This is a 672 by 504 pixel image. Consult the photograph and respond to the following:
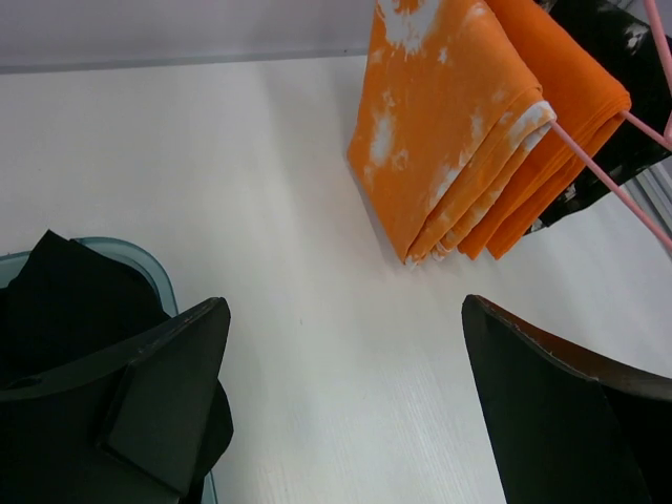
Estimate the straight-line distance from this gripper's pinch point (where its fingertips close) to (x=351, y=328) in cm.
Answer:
37.9

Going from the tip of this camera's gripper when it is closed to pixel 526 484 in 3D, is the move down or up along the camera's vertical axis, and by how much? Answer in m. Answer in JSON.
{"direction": "down", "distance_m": 0.036}

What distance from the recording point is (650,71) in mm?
407

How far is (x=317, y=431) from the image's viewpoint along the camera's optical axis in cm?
46.6

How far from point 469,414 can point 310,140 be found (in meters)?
0.440

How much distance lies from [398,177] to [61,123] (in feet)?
1.490

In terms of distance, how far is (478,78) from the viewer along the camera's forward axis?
34.9 cm

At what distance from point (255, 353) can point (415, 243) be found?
22.9 cm

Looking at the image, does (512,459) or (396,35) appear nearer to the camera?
(512,459)

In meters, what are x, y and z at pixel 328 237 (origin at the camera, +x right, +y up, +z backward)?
(-0.018, 0.020, -0.563)

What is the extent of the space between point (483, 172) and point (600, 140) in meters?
0.107

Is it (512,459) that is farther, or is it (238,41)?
(238,41)

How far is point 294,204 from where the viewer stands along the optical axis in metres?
0.571

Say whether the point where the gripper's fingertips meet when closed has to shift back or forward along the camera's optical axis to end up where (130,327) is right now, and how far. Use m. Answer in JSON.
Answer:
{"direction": "forward", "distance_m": 0.205}

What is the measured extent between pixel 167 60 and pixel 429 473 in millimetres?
679

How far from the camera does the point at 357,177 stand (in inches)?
23.86

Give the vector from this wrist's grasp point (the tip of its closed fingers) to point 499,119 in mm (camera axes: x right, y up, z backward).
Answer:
(128, 128, -183)

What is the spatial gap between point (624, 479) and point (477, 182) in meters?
0.336

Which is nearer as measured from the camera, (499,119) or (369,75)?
(499,119)

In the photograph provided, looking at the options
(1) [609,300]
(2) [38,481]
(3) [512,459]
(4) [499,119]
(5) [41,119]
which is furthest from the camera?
(1) [609,300]

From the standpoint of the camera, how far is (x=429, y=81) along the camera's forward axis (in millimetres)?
411

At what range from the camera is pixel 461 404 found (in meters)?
0.513

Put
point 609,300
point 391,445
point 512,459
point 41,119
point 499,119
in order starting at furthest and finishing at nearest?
point 609,300, point 41,119, point 391,445, point 499,119, point 512,459

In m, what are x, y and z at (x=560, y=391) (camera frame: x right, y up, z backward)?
(0.044, -0.028, -0.081)

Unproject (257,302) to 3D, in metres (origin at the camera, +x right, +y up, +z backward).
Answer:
(-0.103, -0.062, -0.508)

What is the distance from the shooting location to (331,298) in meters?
0.530

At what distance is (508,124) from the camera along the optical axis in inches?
12.84
